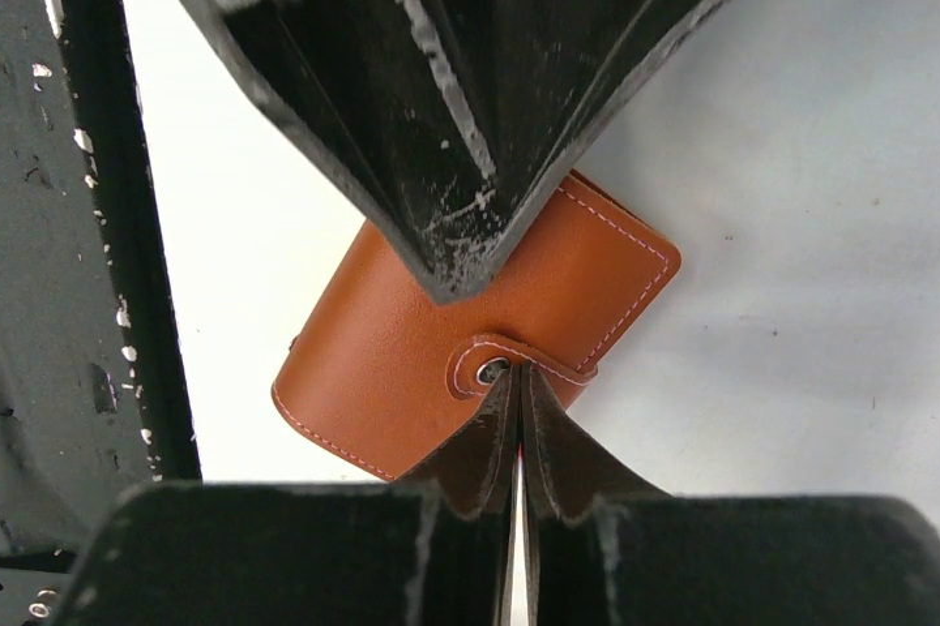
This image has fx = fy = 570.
**Question:** How far is the card holder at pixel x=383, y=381 from where the fingertips are?
**Answer:** 0.036 m

